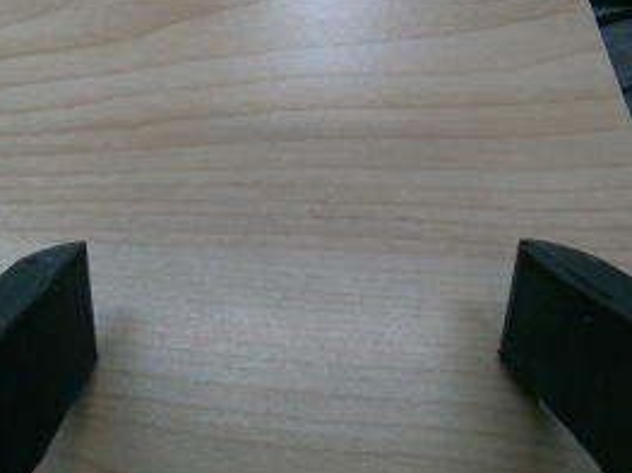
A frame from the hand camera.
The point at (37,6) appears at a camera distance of 144mm.
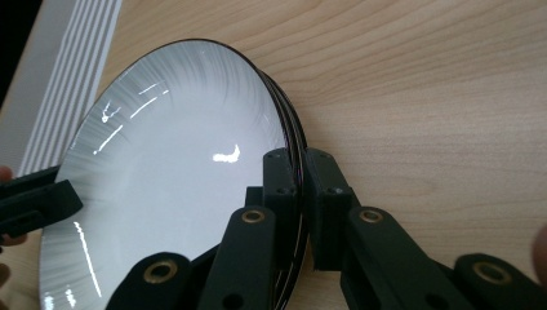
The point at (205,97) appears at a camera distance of 174mm.
